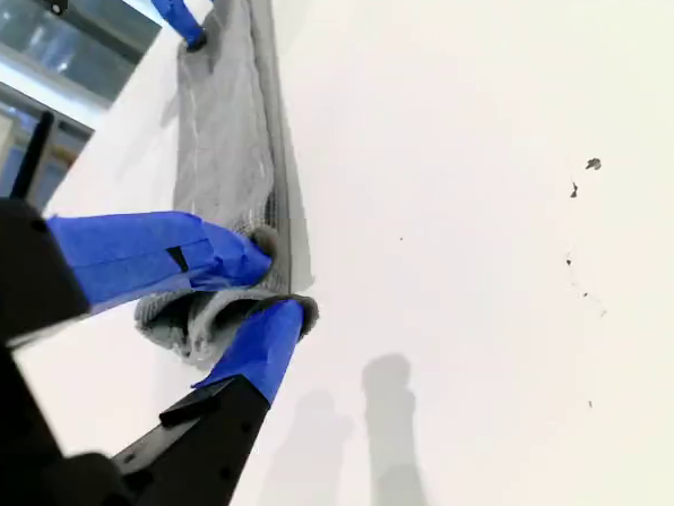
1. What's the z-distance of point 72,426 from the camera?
Around 34.1 cm.
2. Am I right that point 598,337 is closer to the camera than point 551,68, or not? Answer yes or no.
Yes.
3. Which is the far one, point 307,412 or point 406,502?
Point 307,412.
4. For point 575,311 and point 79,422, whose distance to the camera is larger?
Point 79,422.
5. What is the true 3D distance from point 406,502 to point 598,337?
Around 7.2 cm.
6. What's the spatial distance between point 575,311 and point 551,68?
Around 8.6 cm.
